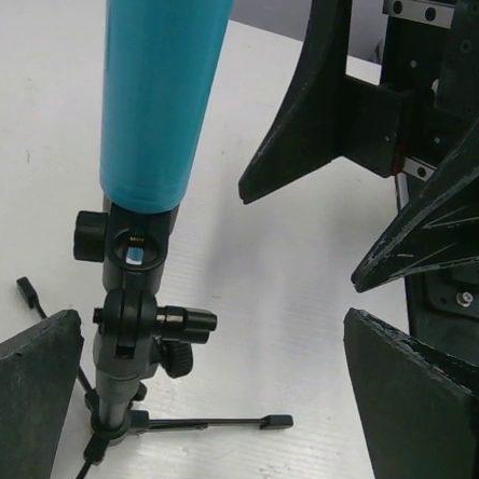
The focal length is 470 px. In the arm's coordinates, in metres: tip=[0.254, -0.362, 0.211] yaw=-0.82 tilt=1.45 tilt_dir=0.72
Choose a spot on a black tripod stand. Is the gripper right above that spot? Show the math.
Black tripod stand: pixel (148, 333)
Spot straight below the gripper: (191, 365)
Offset right in the image ≈ -0.021 m
Offset up in the image ≈ -0.008 m (measured parallel to the ground, though from here the point appears above the landing spot)
Image right, in the arm's axes = (cos(yaw), sin(yaw)) = (cos(-0.82), sin(-0.82)) = (0.682, -0.731)
Image up, in the arm's axes = (-sin(yaw), cos(yaw)) = (0.731, 0.682)
Move = offset right × image right + offset up × image up = -0.021 × (0.682, -0.731) + (-0.008) × (0.731, 0.682) = (-0.020, 0.010) m
Goal = tip + move = (0.254, -0.362) + (-0.020, 0.010) = (0.234, -0.352) m
Distance to move = √((-0.020)² + 0.010²) = 0.022 m
Lined up (within 0.02 m)? 0.022 ≥ 0.02, so no
